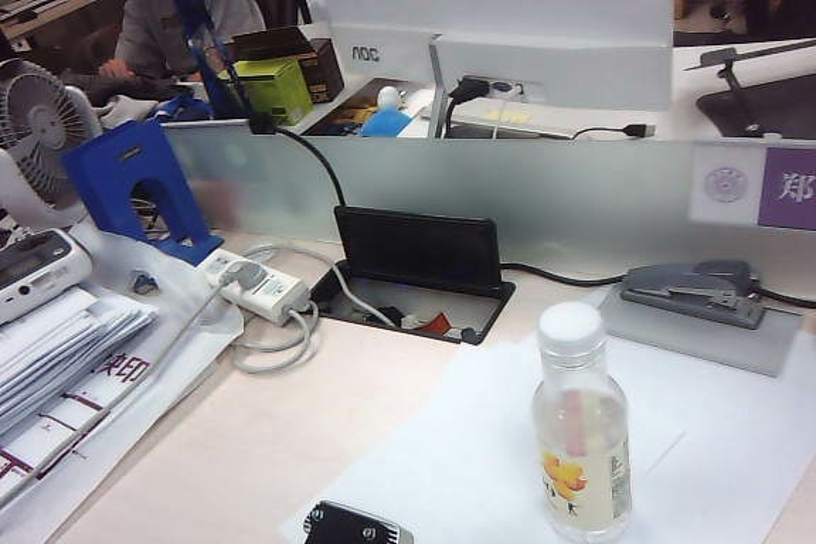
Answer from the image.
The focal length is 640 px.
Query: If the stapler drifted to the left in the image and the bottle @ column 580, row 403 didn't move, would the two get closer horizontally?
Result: yes
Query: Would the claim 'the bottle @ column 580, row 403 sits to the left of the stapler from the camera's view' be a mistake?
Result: no
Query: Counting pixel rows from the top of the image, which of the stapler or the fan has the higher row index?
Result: the stapler
